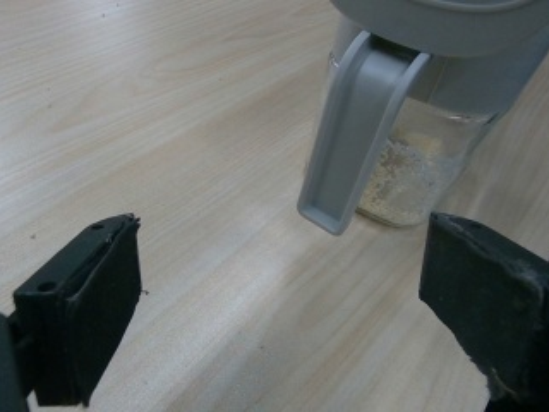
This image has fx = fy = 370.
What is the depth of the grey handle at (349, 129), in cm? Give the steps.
Physical span ≈ 2.3 cm
Opposite edges: (322, 116), (384, 146)
Span in pixels = √((384 − 322)² + (146 − 116)²) = 69 px
Depth = focal length × physical span / span in pixels = 370 × 2.3 / 69 = 12.3 cm
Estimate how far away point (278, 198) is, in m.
0.189
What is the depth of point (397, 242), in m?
0.177
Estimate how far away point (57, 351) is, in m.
0.063
